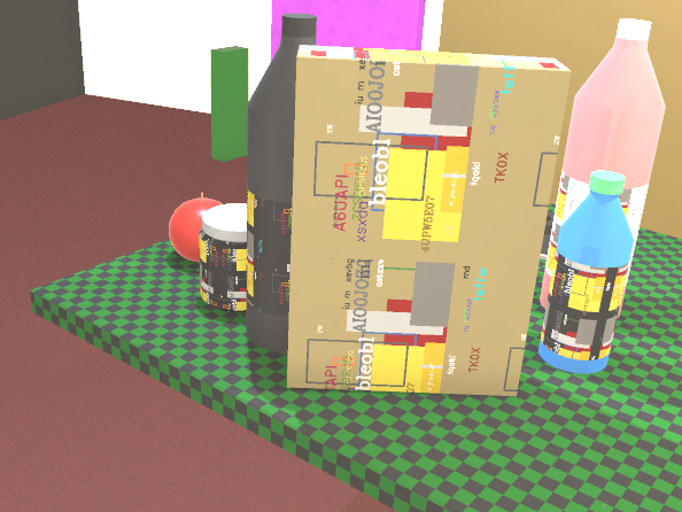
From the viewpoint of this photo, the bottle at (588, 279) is 74.4 centimetres away.
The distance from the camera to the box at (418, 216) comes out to 66.7 centimetres.
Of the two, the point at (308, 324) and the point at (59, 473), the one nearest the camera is the point at (308, 324).
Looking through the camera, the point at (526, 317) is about 70.7 centimetres away.
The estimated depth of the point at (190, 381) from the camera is 75.3 centimetres.
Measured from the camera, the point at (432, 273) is 68.9 centimetres away.
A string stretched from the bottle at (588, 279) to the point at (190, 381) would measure 37.8 centimetres.
